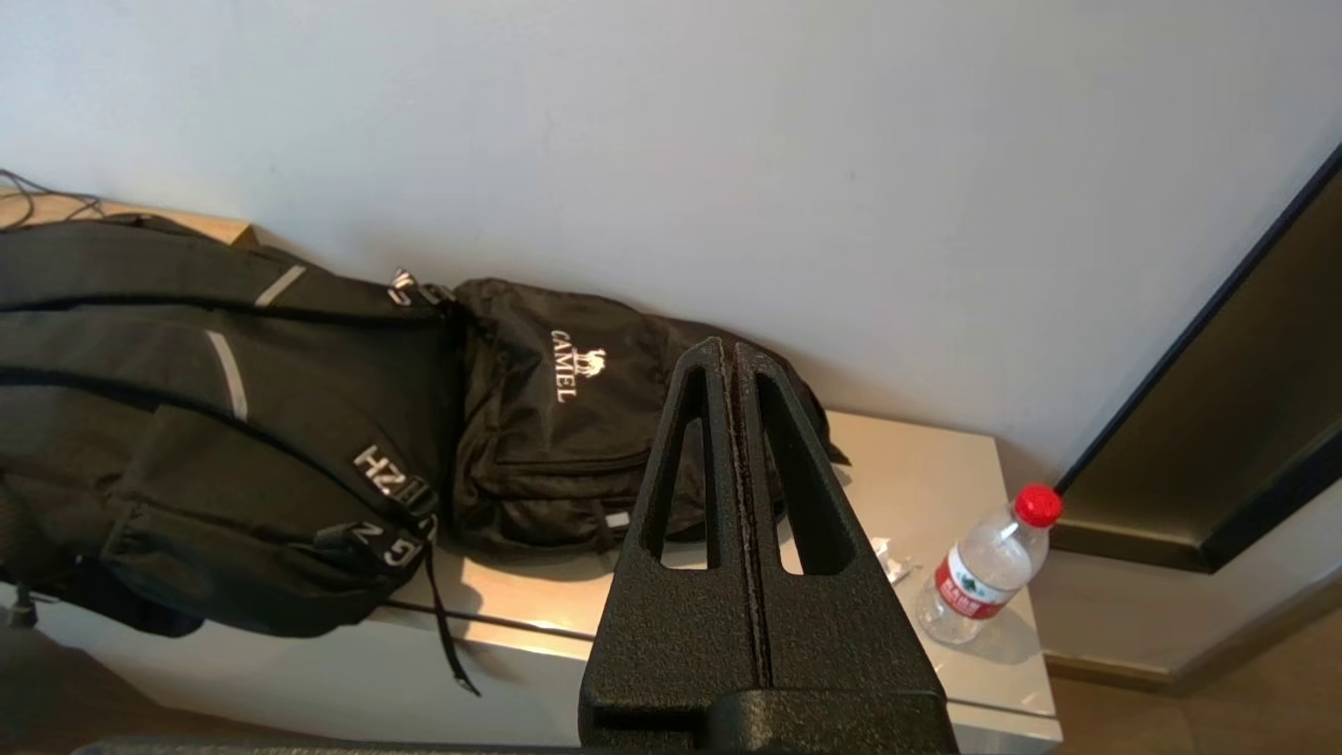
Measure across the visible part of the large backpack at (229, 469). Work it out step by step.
Real size ≈ 31.0 cm
Edge pixels: (228, 622), (231, 248)
Size in pixels = √((231 − 228)² + (622 − 248)²) = 374 px
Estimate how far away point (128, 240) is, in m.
0.559
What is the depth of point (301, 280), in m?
0.592
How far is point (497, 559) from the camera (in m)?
0.647
